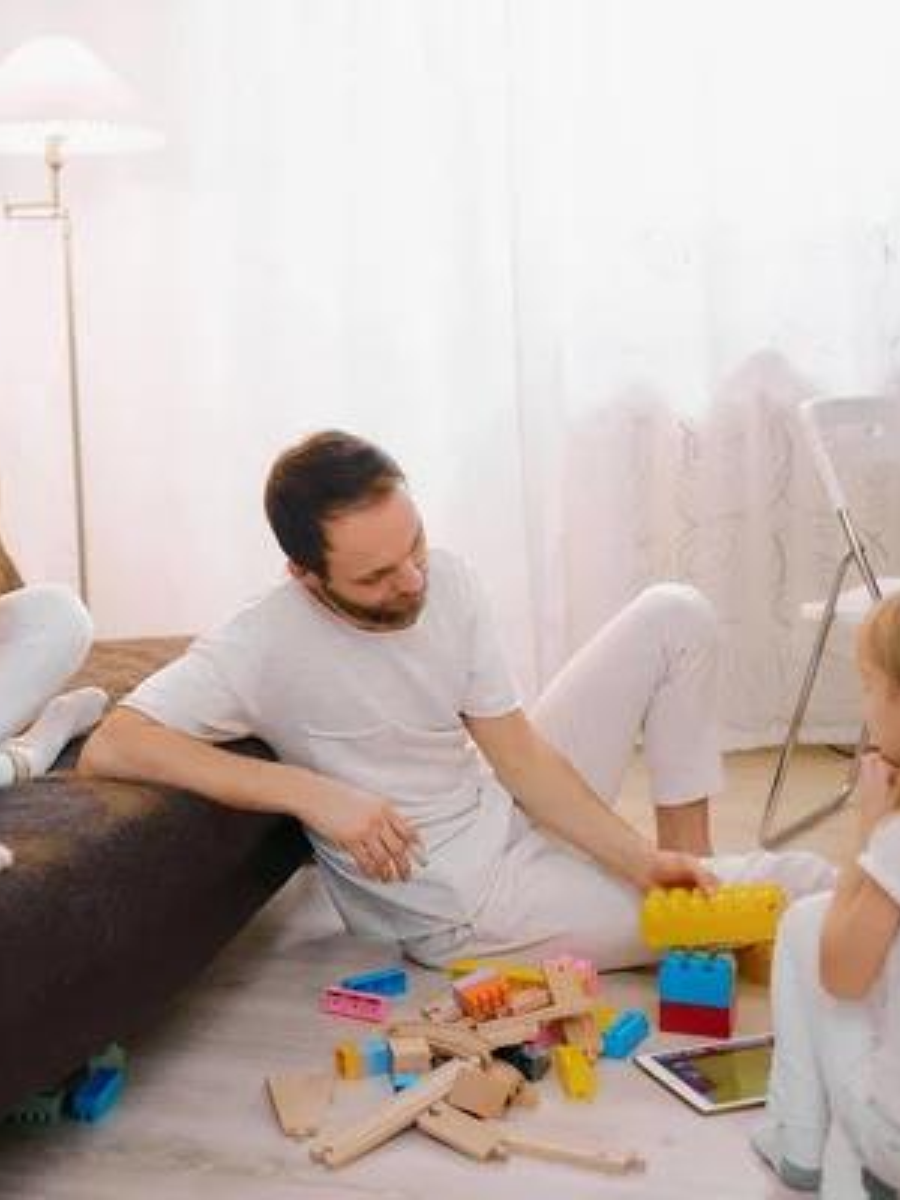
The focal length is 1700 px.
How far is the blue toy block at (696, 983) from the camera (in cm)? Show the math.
Edges: (656, 979), (735, 979)
Actual size: about 9.8 cm
Size in the image = 735 - 656 = 79 px
Depth = focal length * actual size / size in the image = 1700 * 9.8 / 79 = 210.9 cm
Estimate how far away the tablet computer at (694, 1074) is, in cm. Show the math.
Edges: (634, 1062), (773, 1039)
Actual size: about 16.7 cm
Size in the image = sqrt((773 - 634)^2 + (1062 - 1039)^2) = 141 px
Depth = focal length * actual size / size in the image = 1700 * 16.7 / 141 = 201.3 cm
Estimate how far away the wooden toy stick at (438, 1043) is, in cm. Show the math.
Edges: (387, 1036), (491, 1047)
Actual size: about 12.5 cm
Size in the image = sqrt((491 - 387)^2 + (1047 - 1036)^2) = 105 px
Depth = focal length * actual size / size in the image = 1700 * 12.5 / 105 = 202.4 cm
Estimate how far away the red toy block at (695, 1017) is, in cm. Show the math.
Edges: (656, 1017), (734, 1022)
Actual size: about 9.8 cm
Size in the image = sqrt((734 - 656)^2 + (1022 - 1017)^2) = 78 px
Depth = focal length * actual size / size in the image = 1700 * 9.8 / 78 = 213.6 cm
